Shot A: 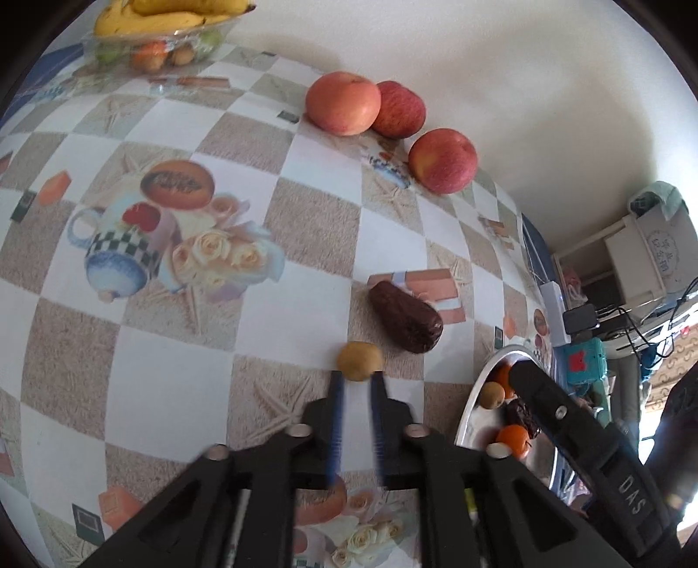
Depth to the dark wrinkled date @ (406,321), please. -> Roughly 16.2 cm
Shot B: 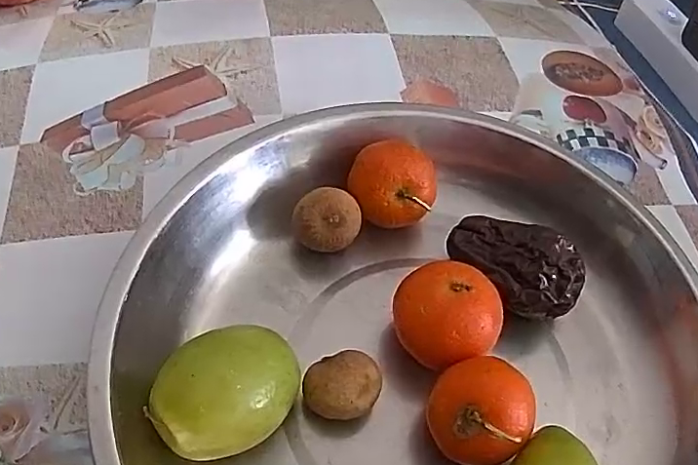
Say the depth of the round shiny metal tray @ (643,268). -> Roughly 21.1 cm
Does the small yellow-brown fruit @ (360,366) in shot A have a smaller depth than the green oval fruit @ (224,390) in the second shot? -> Yep
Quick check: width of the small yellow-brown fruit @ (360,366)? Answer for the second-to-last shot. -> Roughly 2.8 cm
